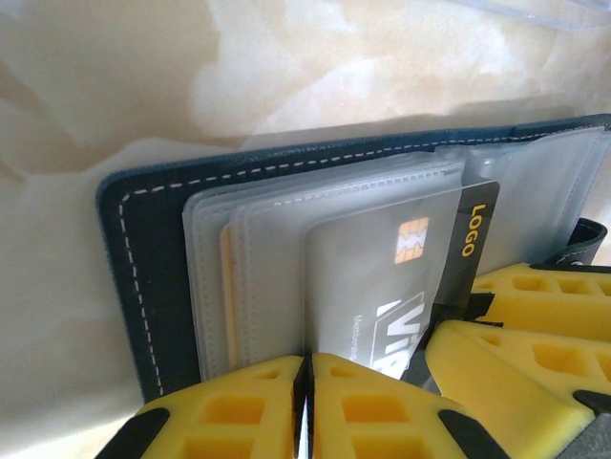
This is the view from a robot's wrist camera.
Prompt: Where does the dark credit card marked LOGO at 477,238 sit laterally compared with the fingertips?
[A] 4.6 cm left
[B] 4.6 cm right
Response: B

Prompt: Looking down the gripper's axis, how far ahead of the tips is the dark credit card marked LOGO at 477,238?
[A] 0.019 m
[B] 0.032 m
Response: A

